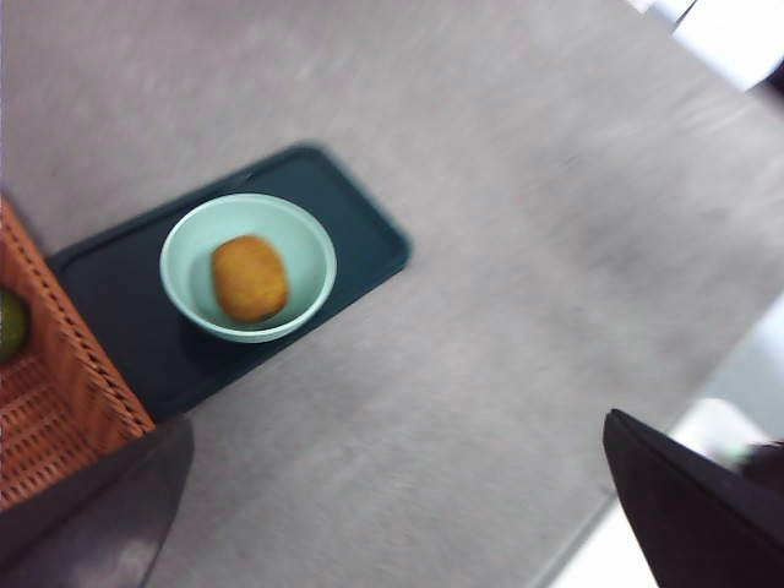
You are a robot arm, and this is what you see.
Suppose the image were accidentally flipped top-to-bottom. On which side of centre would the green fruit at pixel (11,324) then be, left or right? left
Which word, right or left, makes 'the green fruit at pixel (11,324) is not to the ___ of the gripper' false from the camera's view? left
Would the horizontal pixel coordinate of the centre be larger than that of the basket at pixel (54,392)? yes
